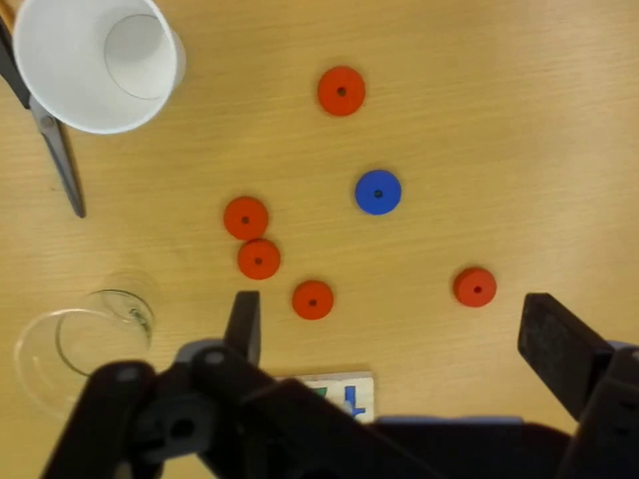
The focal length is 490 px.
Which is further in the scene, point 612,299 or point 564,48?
point 612,299

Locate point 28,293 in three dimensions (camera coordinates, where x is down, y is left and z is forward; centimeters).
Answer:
(4.8, 26.2, 42.9)

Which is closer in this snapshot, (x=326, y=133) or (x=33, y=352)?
(x=326, y=133)

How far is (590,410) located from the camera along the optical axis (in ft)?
0.303

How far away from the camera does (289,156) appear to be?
0.403 metres

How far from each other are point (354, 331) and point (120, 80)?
0.296 meters

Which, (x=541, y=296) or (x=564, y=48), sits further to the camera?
(x=564, y=48)

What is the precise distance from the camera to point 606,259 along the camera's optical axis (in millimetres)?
447

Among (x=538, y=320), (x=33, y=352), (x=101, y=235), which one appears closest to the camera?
(x=538, y=320)

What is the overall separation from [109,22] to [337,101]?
177mm

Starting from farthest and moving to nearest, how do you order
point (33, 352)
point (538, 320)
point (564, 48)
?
point (33, 352) > point (564, 48) > point (538, 320)

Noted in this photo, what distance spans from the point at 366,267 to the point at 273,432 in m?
0.358

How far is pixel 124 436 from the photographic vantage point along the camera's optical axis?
87 millimetres

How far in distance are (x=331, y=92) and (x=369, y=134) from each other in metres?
0.047

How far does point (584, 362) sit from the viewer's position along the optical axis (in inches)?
5.07

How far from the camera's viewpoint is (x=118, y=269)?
429 millimetres

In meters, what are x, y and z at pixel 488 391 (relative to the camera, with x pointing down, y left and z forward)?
(0.151, -0.167, 0.490)

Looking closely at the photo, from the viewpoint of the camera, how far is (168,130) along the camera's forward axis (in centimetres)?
39.1

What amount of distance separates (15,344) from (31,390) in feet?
0.168

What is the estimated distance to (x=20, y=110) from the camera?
0.378 metres

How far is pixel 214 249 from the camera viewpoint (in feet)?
1.402

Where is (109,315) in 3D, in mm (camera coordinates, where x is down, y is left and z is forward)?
(69, 190, 434)

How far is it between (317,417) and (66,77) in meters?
0.307
